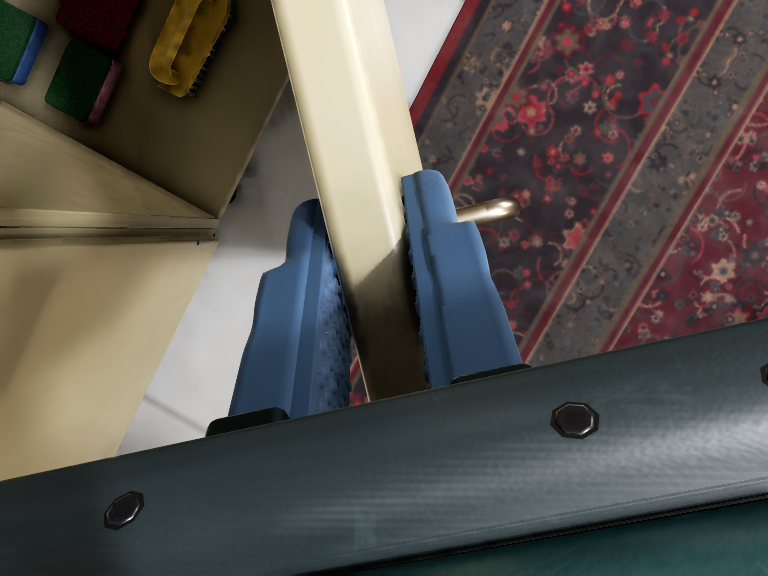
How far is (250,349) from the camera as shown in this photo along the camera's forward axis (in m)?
0.104

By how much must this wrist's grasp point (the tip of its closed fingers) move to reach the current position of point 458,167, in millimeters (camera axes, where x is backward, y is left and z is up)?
(-727, -116, 165)

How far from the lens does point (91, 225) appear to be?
0.531m

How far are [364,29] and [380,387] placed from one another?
0.089 metres

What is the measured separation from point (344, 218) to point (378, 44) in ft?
0.398

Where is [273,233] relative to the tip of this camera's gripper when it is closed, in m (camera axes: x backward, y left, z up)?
(-0.772, 0.174, 0.069)

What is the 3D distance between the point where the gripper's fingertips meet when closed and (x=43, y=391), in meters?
0.545

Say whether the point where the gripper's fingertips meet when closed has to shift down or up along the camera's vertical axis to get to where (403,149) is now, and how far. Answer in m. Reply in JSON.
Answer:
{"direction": "up", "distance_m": 0.036}

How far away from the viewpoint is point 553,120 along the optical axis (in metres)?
0.858

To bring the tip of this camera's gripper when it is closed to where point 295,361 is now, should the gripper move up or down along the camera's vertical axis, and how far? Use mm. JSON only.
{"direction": "down", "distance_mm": 31}

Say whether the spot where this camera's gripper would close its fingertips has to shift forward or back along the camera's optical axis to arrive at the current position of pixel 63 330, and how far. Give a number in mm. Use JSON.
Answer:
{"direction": "forward", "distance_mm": 392}

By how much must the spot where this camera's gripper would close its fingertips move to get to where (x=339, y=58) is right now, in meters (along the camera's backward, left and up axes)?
(0.031, 0.007, 0.029)

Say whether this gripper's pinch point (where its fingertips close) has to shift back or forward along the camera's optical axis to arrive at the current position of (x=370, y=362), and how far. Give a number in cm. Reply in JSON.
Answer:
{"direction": "back", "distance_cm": 2.5}

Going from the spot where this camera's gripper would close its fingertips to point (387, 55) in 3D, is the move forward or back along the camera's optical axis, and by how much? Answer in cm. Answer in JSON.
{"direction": "forward", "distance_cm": 15.9}

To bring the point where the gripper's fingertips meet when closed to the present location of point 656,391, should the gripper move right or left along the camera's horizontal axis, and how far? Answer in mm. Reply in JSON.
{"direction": "right", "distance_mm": 30}

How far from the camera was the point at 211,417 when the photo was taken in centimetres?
96.5

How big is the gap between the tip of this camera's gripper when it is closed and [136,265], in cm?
53.1

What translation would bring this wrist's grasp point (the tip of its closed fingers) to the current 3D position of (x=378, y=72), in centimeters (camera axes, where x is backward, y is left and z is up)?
(-1.6, -0.1, 4.4)

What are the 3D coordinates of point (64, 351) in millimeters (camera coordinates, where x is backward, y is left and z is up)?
(-565, 313, -62)
